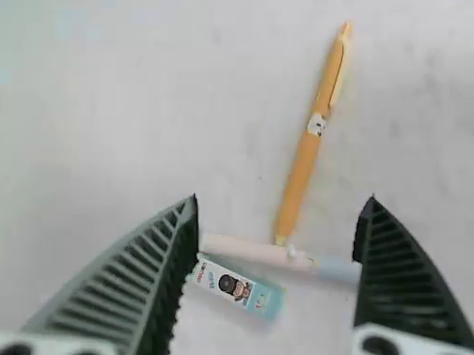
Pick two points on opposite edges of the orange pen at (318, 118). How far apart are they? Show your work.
Real span: about 14.6 cm
Edges: (278, 245), (349, 23)
Apparent span = sqrt((349 - 278)^2 + (245 - 23)^2) = 233 px
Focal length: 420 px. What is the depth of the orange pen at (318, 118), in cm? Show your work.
Depth = focal length * real span / apparent span = 420 * 14.6 / 233 = 26.3 cm
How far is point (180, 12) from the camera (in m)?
0.312
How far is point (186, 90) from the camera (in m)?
0.297
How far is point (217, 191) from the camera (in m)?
0.275
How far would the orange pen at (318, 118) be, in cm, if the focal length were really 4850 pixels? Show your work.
Depth = focal length * real span / apparent span = 4850 * 14.6 / 233 = 303.9 cm
